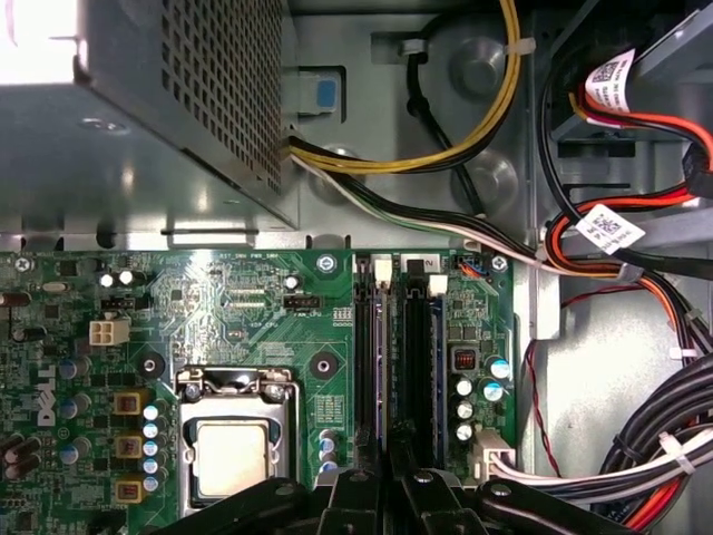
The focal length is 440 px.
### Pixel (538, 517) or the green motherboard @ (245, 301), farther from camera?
The green motherboard @ (245, 301).

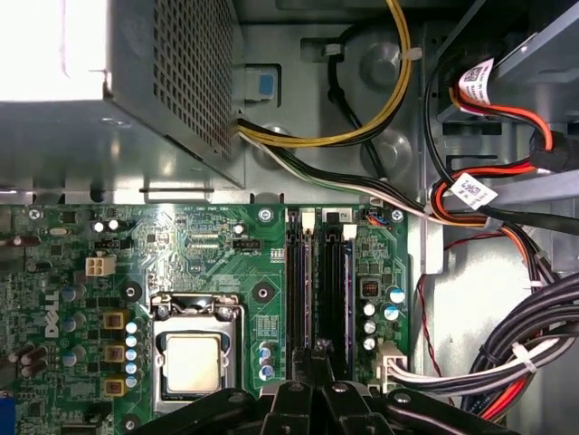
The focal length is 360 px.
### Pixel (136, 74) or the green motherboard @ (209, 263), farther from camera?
The green motherboard @ (209, 263).

